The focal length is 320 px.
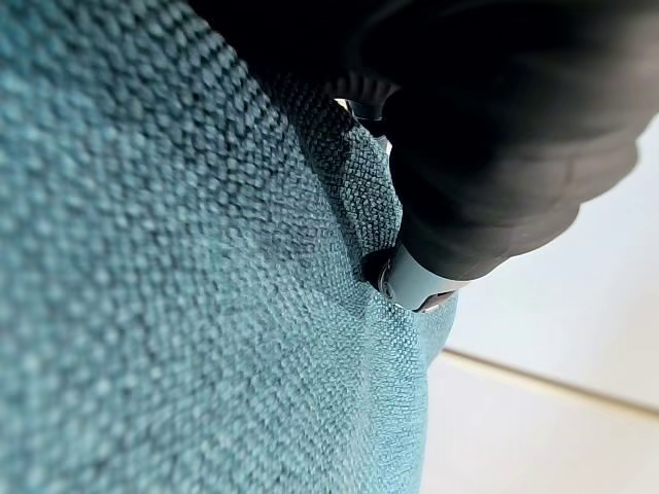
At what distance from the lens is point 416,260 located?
7.7 cm

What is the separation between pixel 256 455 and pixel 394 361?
6.7 cm

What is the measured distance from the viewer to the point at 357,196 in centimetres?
9.6

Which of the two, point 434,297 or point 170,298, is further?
point 434,297

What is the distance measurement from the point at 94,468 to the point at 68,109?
5.4 cm

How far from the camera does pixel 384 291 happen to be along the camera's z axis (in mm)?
97

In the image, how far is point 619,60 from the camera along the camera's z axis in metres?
0.042

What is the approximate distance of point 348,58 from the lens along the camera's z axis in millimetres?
65

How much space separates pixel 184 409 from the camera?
0.061 m

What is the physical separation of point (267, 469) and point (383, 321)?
6.0 cm

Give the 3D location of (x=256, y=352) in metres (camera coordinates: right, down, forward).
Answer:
(-0.019, 0.021, 0.077)

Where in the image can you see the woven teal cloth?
(155, 258)

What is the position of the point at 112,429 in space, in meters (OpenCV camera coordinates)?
(-0.035, 0.026, 0.051)

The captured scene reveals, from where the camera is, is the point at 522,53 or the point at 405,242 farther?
the point at 405,242

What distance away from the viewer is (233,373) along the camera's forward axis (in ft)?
0.234

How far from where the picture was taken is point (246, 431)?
7.3cm

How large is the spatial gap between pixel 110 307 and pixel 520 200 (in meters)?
0.071
